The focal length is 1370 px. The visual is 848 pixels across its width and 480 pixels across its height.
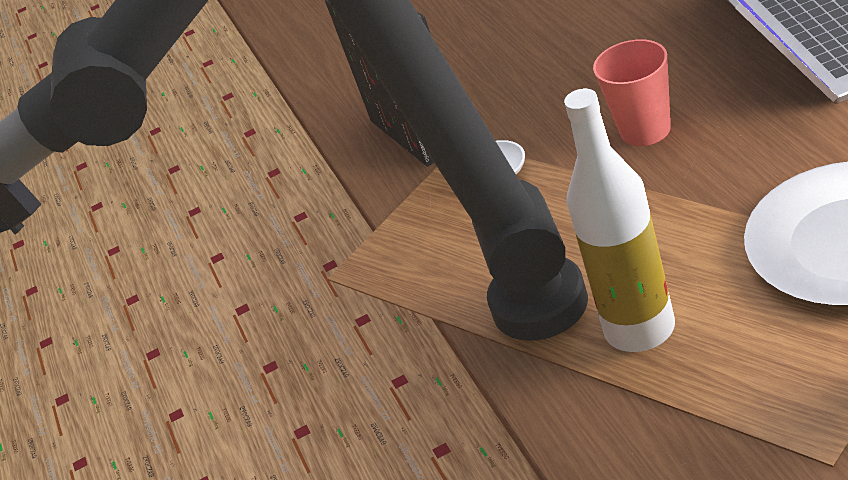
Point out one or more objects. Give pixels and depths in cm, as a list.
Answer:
- cup (637, 98): 161.8 cm

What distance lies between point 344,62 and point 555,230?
27.94 inches

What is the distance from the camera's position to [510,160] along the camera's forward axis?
171.7cm

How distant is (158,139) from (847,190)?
7.857 ft

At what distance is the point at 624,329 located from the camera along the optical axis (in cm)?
140.4

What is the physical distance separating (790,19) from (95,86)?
38.07 inches

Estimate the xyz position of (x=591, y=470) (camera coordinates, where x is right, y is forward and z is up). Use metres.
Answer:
(0.162, 1.328, -0.223)

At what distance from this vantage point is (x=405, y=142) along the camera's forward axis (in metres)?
1.79

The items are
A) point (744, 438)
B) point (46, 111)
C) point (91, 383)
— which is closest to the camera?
point (46, 111)

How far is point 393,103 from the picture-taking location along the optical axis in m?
1.75

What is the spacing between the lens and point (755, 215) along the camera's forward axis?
150.1 cm

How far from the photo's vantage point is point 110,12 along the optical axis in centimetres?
118.5

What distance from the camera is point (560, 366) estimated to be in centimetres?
144.2

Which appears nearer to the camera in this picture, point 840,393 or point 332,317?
point 840,393

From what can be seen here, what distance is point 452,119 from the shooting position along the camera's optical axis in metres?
1.31

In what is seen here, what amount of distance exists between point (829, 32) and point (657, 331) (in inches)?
21.38

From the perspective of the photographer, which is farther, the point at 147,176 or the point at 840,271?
the point at 147,176

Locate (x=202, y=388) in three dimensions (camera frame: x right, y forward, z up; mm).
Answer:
(-454, 2817, -305)
